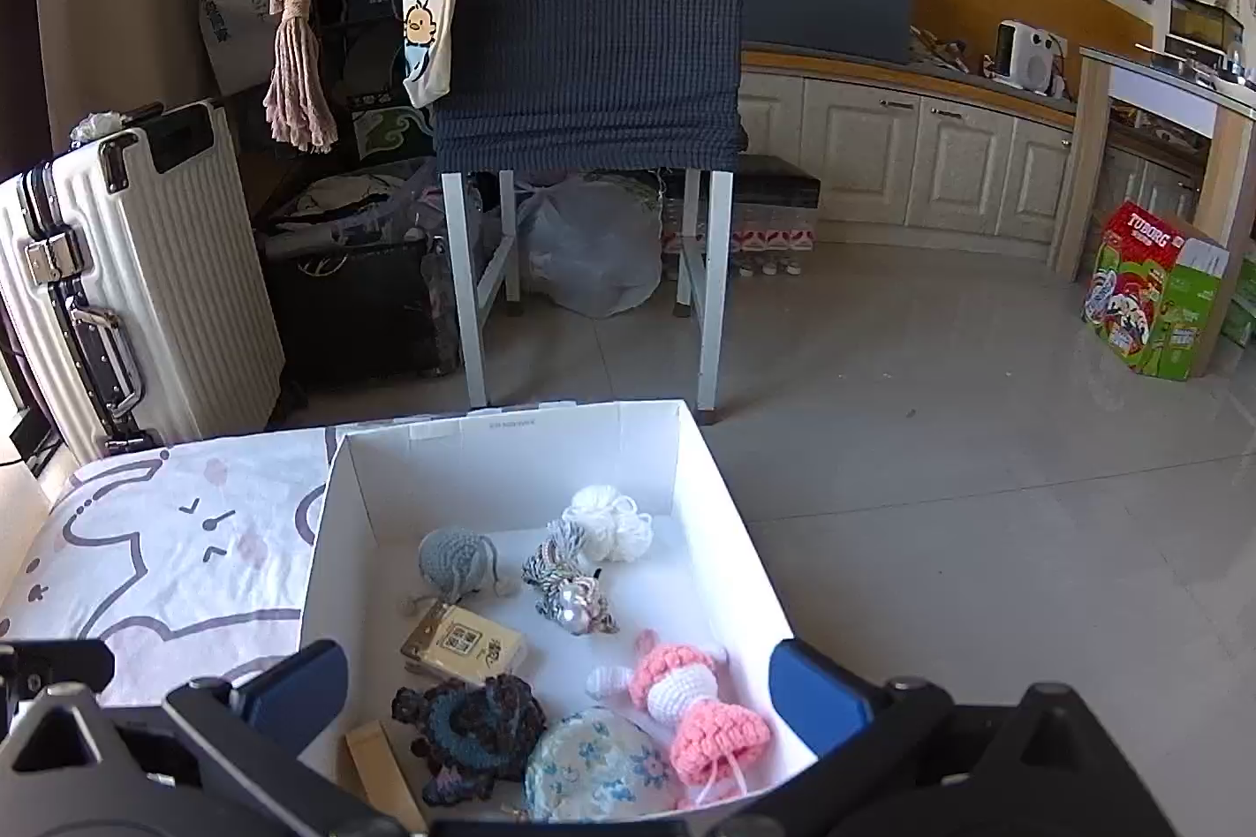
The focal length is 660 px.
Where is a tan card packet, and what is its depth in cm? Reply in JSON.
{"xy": [466, 648], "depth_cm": 43.6}
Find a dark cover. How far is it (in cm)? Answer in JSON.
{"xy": [586, 30], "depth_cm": 61.1}
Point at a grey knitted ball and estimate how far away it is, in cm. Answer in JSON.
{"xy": [453, 555], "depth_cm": 47.7}
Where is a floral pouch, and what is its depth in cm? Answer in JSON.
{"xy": [599, 767], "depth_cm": 36.3}
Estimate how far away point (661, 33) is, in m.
0.608
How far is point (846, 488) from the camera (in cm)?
84.6
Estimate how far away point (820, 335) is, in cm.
118.3
